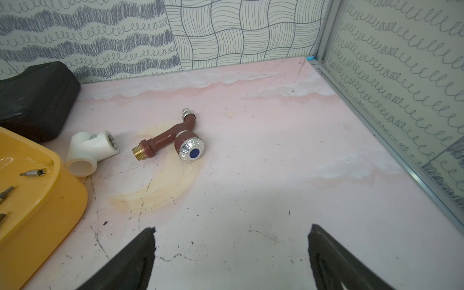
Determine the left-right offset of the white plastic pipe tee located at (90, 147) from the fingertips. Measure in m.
0.201 m to the left to line up with the white plastic pipe tee located at (90, 147).

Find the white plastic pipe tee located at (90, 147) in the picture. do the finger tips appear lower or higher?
The finger tips are lower in the picture.

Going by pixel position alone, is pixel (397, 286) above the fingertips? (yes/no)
No.

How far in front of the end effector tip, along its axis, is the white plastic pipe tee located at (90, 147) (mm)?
Estimated 140 mm.

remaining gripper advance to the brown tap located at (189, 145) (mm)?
It's 133 mm.

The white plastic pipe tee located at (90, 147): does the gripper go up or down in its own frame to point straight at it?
For pointing at the white plastic pipe tee located at (90, 147), the required vertical shift in the gripper's own frame is down.

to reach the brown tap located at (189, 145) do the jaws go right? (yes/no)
No.

